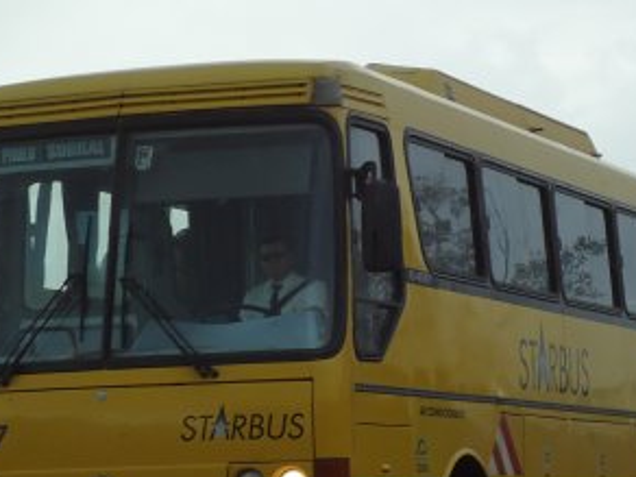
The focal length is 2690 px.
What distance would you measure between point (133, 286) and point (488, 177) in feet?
12.3

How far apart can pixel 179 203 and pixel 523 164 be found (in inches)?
173

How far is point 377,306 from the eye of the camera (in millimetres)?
15727

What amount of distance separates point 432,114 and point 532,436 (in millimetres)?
2589

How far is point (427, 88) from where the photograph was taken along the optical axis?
18.7 m

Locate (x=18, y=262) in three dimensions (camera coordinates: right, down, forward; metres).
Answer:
(-1.75, 0.14, 15.74)

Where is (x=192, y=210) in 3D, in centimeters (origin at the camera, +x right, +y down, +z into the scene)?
(-72, -16, 1543)

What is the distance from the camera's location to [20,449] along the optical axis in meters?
15.4

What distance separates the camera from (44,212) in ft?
51.8

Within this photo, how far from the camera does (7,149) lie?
52.7 ft

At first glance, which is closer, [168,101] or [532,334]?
[168,101]

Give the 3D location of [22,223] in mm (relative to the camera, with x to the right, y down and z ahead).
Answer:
(-1727, -89, 15808)

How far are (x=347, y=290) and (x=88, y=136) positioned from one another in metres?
1.86

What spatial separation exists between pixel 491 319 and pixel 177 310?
10.4 feet

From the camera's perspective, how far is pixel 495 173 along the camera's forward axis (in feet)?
60.7

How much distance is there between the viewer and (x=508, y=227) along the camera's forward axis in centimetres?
1855

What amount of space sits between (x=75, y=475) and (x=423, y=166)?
3.22 meters

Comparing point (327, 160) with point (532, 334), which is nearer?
point (327, 160)

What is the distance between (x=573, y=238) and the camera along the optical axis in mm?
20146

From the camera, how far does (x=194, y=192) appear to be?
15.5 meters

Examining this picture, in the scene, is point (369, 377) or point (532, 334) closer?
point (369, 377)
